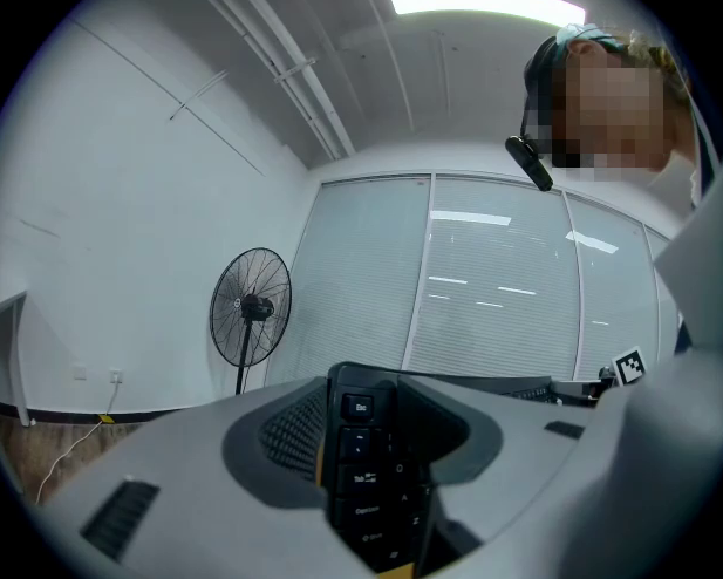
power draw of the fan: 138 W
How far away from the viewer does the standing fan located at 251,311 sit?
1.01 meters
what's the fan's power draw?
The fan's power draw is 138 W.
How far does the spot at 335,193 lie from the point of view of this shot?
1.52 meters
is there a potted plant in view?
No, there's no potted plant in view.
Which is nearer in depth, the spot at 332,252 or the spot at 245,360?
the spot at 245,360
Say how much deeper the spot at 328,165 sits than the spot at 332,283.
0.36 meters
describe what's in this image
A fisheye wrist view shows a gripper with dark pads around a black keyboard, with a black fan, white walls and glass panels with blinds behind, and a person with a blurred face wearing a head strap at the upper right.
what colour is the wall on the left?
The wall on the left is white.
